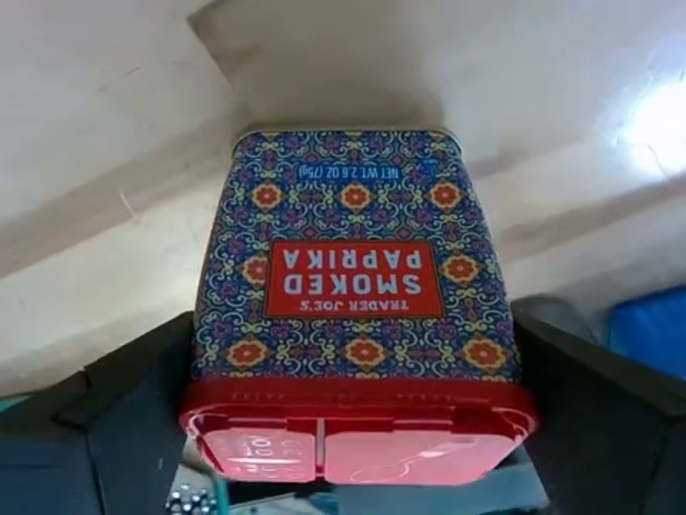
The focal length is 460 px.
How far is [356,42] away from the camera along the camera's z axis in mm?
107

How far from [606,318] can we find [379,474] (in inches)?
7.00

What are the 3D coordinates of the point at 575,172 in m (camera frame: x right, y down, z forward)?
(0.073, -0.027, 0.150)

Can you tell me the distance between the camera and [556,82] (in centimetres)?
12.3

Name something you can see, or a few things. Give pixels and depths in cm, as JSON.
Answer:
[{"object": "smoked paprika tin", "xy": [358, 292], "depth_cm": 9.7}]

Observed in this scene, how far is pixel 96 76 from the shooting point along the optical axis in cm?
10.4

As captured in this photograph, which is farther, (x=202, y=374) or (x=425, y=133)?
(x=425, y=133)

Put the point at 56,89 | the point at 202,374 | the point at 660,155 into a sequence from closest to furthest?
the point at 202,374
the point at 56,89
the point at 660,155

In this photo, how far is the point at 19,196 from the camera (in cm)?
12.7

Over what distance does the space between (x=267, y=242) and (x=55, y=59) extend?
63 mm

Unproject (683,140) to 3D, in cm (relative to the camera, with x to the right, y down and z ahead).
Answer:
(10.3, -3.5, 14.6)

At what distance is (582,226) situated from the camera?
17.3 cm

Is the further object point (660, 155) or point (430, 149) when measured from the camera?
point (660, 155)

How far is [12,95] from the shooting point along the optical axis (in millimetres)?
104

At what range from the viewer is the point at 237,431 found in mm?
83

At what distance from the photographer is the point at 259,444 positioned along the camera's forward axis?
88 millimetres

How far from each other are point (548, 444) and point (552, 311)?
0.464ft
